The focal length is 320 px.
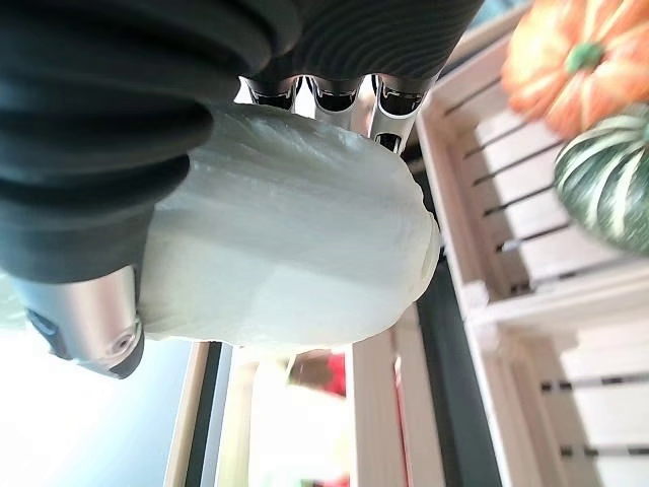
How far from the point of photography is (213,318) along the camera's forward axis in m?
0.095

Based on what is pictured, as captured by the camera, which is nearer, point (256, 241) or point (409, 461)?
point (256, 241)

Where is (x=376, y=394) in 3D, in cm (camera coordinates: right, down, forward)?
(7.6, 15.3, 36.4)

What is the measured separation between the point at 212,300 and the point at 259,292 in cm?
1.3

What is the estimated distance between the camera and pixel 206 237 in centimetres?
8.5

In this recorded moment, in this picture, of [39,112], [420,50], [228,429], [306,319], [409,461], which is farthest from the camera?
[228,429]

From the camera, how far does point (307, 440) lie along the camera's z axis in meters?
0.443

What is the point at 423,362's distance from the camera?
16.90 inches

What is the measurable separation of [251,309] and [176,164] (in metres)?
0.047

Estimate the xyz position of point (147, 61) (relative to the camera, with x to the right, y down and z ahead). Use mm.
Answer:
(-22, -27, 45)

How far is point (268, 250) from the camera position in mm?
90

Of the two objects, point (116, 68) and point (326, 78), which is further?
point (326, 78)

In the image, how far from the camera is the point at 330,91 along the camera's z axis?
0.123 metres

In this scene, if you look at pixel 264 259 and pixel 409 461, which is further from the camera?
pixel 409 461

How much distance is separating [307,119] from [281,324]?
65mm

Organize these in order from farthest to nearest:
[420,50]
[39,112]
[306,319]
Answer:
[306,319] > [420,50] > [39,112]

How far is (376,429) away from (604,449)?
307 mm

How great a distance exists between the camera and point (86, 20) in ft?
0.127

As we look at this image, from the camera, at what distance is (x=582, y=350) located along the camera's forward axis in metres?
0.454

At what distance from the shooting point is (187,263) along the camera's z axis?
0.284 ft

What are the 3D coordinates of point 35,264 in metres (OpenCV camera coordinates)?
(-0.046, 0.001, 0.054)

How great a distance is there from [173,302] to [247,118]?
5.6cm

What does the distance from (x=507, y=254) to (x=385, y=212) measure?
567 millimetres
